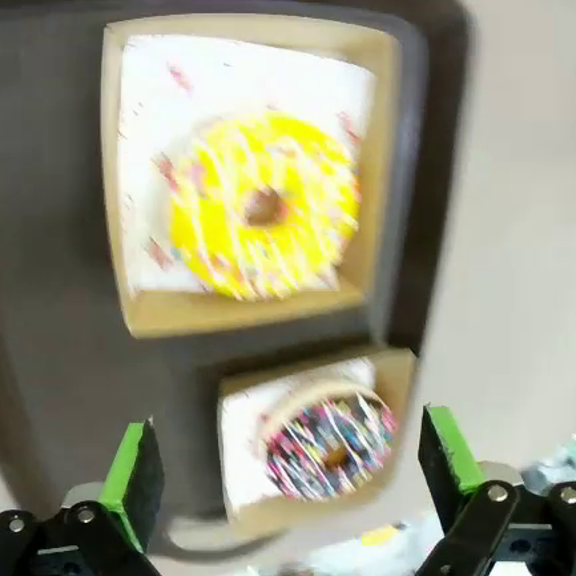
Question: Hey, how wide's the cardboard box at (154, 314), in metres?
Answer: 0.147 m

Question: How do the sprinkled donut at (326, 451) and the cardboard box at (154, 314) compare, which is closer to the camera?
Answer: the cardboard box

Question: i need the depth for the yellow donut at (266, 194)
I need it in metres.
Answer: 0.224 m

